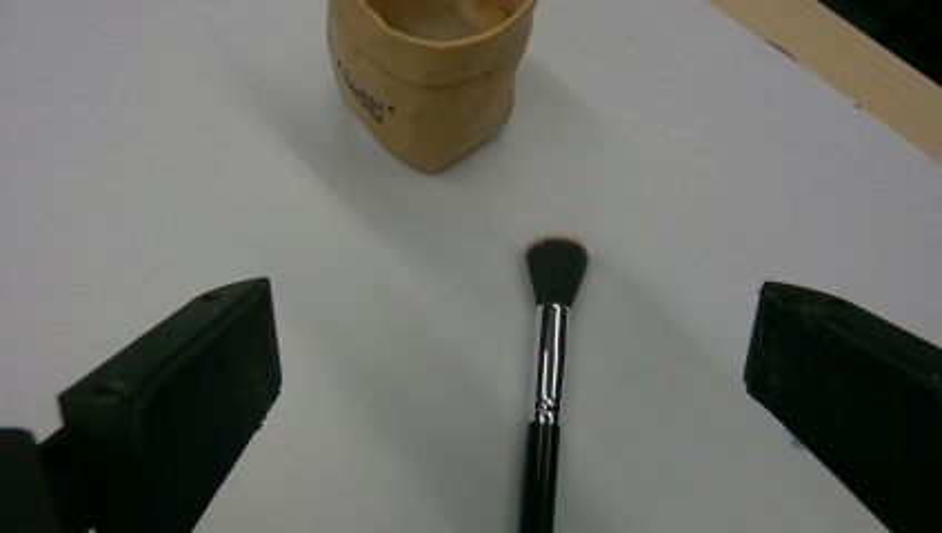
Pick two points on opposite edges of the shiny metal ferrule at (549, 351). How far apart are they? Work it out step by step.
Actual size ≈ 4.5 cm
Endpoints: (544, 422), (553, 305)
Size in pixels = √((553 - 544)² + (422 - 305)²) = 117 px
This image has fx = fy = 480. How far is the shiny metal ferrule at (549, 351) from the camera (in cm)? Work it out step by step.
Depth = focal length × actual size / size in pixels = 480 × 4.5 / 117 = 18.5 cm
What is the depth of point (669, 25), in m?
0.28
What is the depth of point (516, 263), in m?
0.21
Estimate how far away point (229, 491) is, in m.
0.17
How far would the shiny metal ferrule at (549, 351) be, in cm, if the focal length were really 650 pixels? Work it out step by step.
Depth = focal length × actual size / size in pixels = 650 × 4.5 / 117 = 25.0 cm
